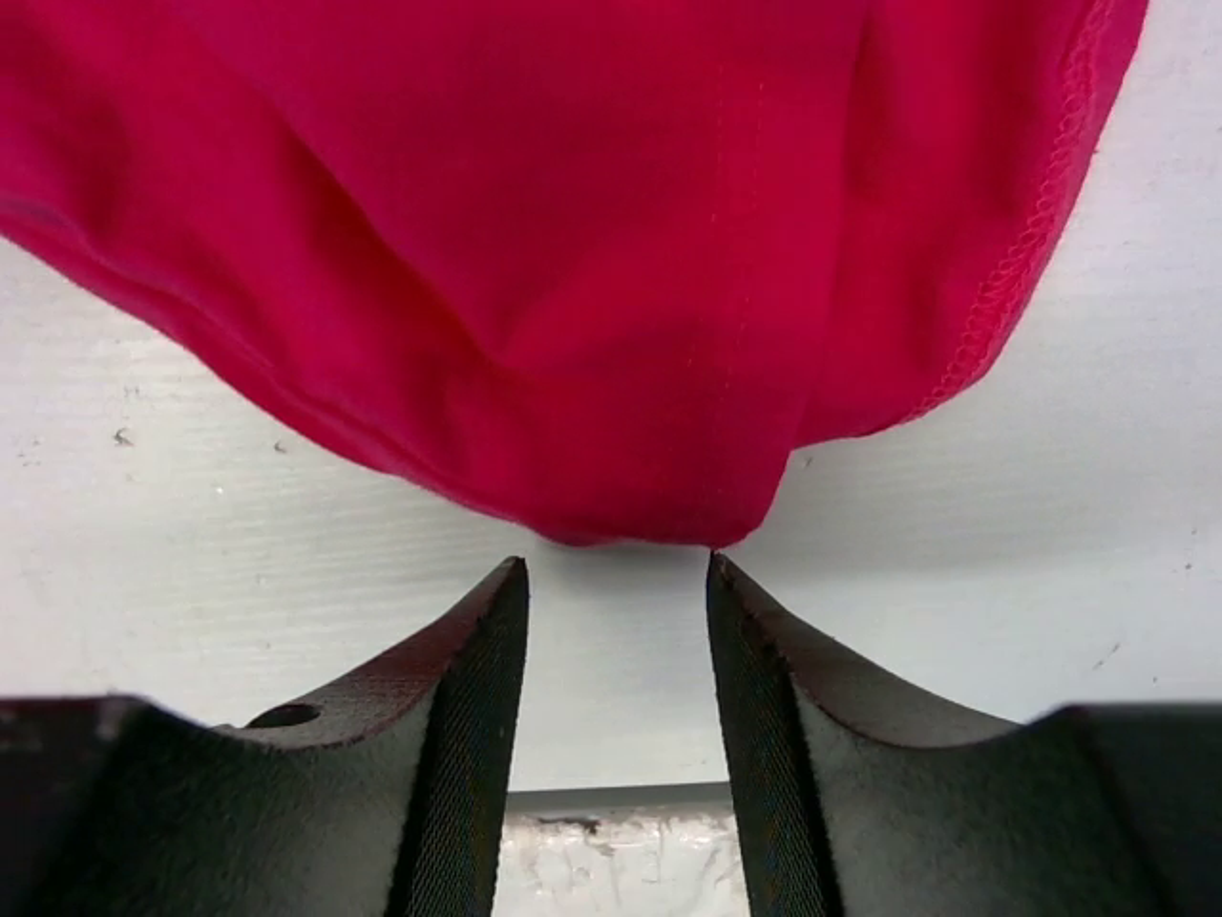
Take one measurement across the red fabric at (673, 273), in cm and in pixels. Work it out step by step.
True span ≈ 15.3 cm
Opposite edges: (63, 273), (1037, 273)
Span in the image = 1037 − 63 = 974 px
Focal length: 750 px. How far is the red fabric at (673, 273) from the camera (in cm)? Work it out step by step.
Distance = focal length × true span / span in the image = 750 × 15.3 / 974 = 11.8 cm
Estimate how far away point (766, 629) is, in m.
0.10
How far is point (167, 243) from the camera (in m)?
0.11
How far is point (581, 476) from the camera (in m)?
0.13
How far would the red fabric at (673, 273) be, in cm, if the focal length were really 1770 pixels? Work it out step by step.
Distance = focal length × true span / span in the image = 1770 × 15.3 / 974 = 27.8 cm
